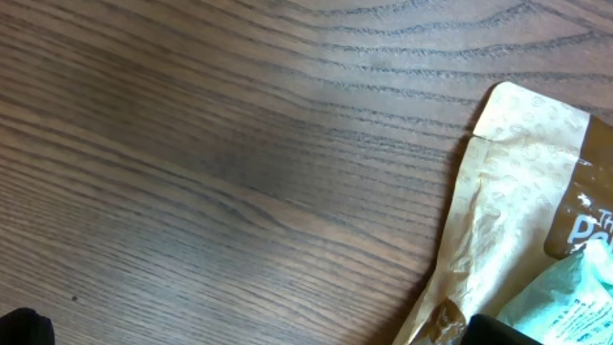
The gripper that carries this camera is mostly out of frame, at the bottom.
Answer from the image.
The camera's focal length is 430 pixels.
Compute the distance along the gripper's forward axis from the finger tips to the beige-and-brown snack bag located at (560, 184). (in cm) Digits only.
9.8
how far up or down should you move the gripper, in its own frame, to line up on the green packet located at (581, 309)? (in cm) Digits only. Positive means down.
4.0
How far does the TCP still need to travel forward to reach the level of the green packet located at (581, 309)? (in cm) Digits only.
5.1
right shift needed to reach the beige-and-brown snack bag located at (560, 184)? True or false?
True
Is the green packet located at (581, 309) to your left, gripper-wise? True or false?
False
